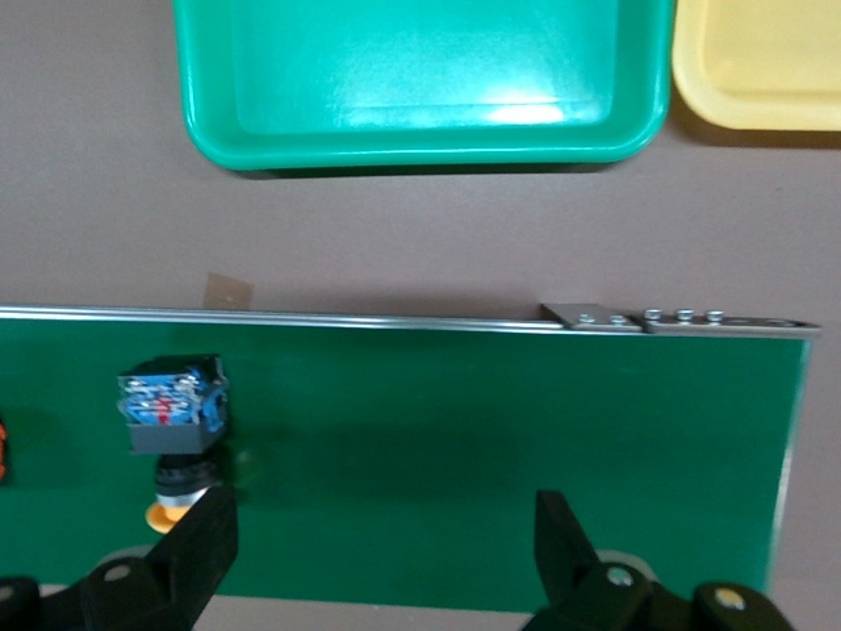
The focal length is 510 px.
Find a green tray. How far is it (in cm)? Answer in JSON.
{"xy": [293, 84], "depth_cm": 28.5}
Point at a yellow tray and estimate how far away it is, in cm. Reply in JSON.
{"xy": [757, 62], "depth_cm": 26.8}
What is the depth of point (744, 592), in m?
0.096
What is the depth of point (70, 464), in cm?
26.0
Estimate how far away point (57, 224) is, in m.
0.309
